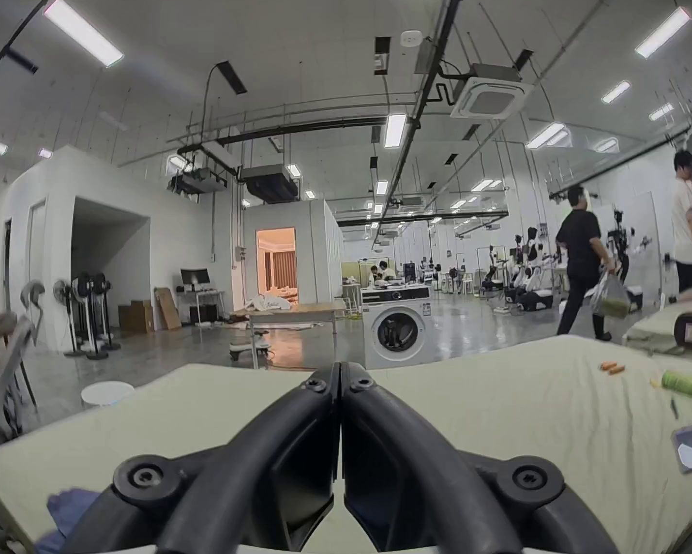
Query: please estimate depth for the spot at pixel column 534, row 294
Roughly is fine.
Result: 4.3m
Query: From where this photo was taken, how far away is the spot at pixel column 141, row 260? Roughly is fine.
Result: 4.7m
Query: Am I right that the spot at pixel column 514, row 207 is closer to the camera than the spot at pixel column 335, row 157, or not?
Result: Yes
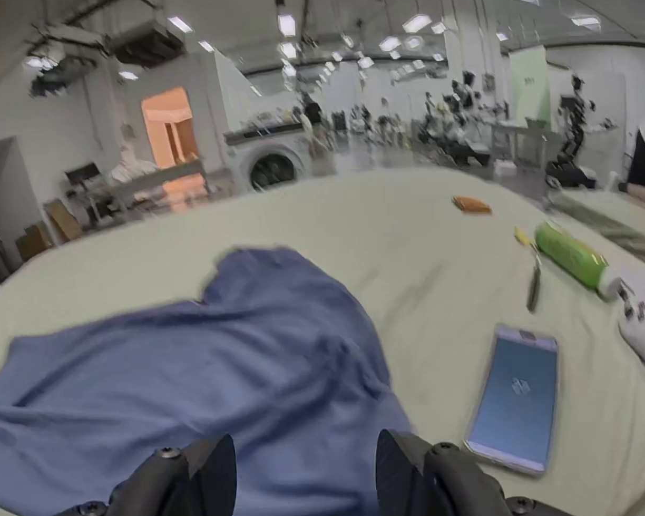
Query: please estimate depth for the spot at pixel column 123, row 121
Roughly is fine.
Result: 5.6m
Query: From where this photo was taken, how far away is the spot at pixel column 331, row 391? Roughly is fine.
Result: 0.2m
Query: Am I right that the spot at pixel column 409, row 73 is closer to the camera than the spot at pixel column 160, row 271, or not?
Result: No
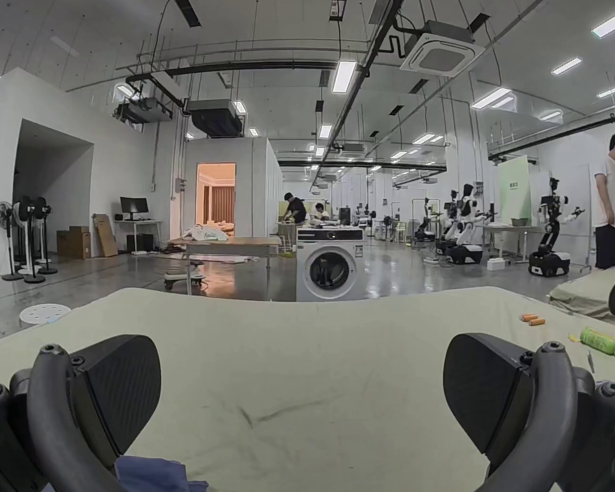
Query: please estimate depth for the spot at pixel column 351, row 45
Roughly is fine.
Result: 5.4m
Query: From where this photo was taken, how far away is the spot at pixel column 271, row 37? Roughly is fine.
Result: 5.2m
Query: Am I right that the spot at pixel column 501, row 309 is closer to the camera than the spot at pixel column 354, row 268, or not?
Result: Yes
